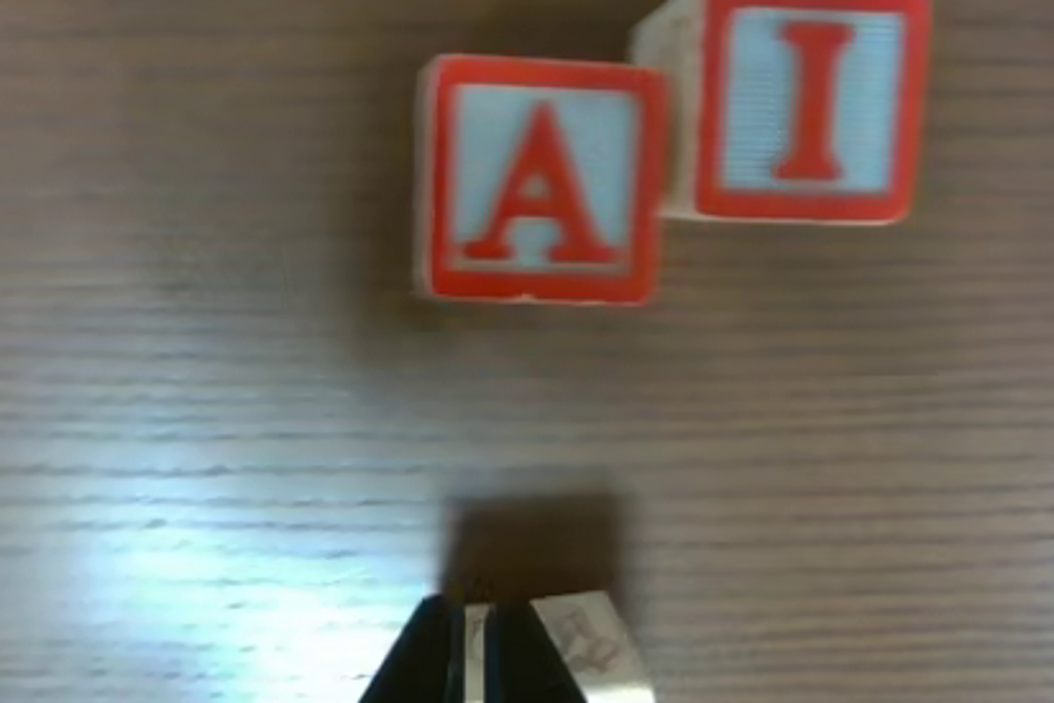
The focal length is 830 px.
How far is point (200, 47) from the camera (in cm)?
12.5
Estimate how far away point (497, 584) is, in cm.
14.4
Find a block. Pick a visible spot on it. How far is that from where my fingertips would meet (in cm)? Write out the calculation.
Where the fingertips would meet: at (461, 636), depth ≈ 9.5 cm
Block: at (789, 57), depth ≈ 10.2 cm
Forward = object depth − fingertip depth = 10.2 − 9.5 = 0.7 cm
Right of the fingertips ≈ 4.0 cm
Down from the fingertips ≈ -6.9 cm
Straight-line distance = √(forward² + right² + down²) = √(0.7² + 4.0² + (-6.9)²) = 8.0 cm
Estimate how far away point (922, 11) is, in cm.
10.2
